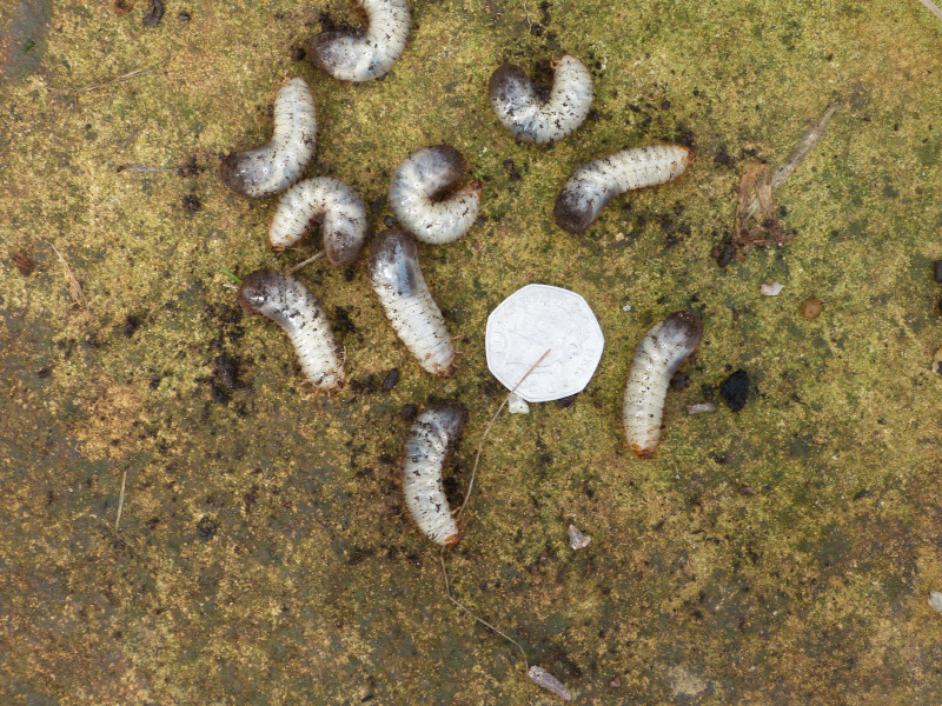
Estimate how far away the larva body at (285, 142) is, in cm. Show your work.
Edge pixels: (309, 88), (230, 188)
Real size ≈ 2.9 cm
Apparent size = √((309 - 230)² + (188 - 88)²) = 127 px
Focal length ≈ 2250 px
Distance from the camera = focal length · real size / apparent size = 2250 · 2.9 / 127 = 51.4 cm
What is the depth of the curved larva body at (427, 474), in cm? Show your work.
Edge pixels: (443, 403), (435, 543)
Real size ≈ 3.1 cm
Apparent size = √((443 - 435)² + (543 - 403)²) = 140 px
Distance from the camera = focal length · real size / apparent size = 2250 · 3.1 / 140 = 49.8 cm
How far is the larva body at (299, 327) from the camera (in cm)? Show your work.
Edge pixels: (247, 275), (343, 383)
Real size ≈ 3.3 cm
Apparent size = √((343 - 247)² + (383 - 275)²) = 144 px
Distance from the camera = focal length · real size / apparent size = 2250 · 3.3 / 144 = 51.6 cm
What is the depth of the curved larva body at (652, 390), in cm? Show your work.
Edge pixels: (684, 311), (629, 445)
Real size ≈ 3.3 cm
Apparent size = √((684 - 629)² + (445 - 311)²) = 145 px
Distance from the camera = focal length · real size / apparent size = 2250 · 3.3 / 145 = 51.2 cm
